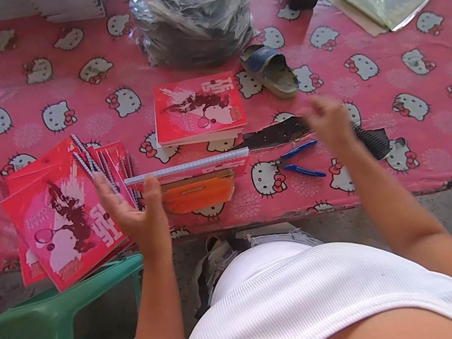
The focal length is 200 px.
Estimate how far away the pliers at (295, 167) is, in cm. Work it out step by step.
Edge pixels: (271, 162), (326, 175)
Actual span parallel to the image plane ≈ 13.0 cm
Span in pixels = √((326 - 271)² + (175 - 162)²) = 57 px
Distance from the camera = focal length × actual span / span in pixels = 200 × 13.0 / 57 = 45.6 cm
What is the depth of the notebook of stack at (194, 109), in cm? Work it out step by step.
Edge pixels: (155, 121), (241, 103)
Actual span parallel to the image plane ≈ 21.0 cm
Span in pixels = √((241 - 155)² + (121 - 103)²) = 88 px
Distance from the camera = focal length × actual span / span in pixels = 200 × 21.0 / 88 = 47.7 cm
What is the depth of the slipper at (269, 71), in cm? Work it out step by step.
Edge pixels: (244, 49), (297, 91)
Actual span parallel to the image plane ≈ 17.3 cm
Span in pixels = √((297 - 244)² + (91 - 49)²) = 68 px
Distance from the camera = focal length × actual span / span in pixels = 200 × 17.3 / 68 = 50.9 cm
